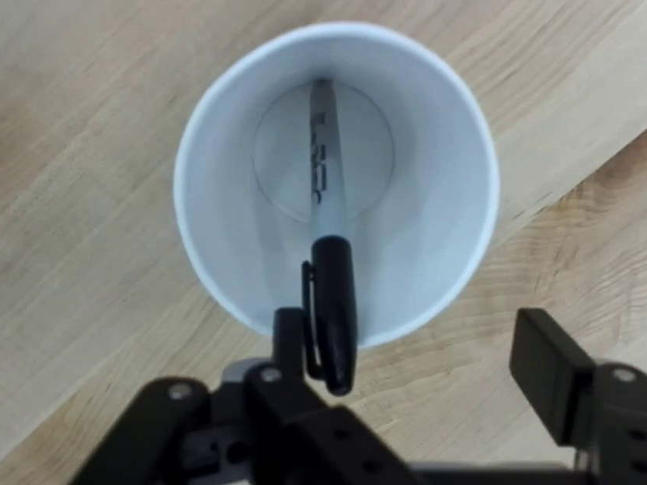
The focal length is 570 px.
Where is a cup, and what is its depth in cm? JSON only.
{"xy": [420, 164], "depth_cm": 20.7}
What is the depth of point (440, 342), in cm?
28.7
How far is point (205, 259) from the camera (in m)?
0.16
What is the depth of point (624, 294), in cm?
28.1
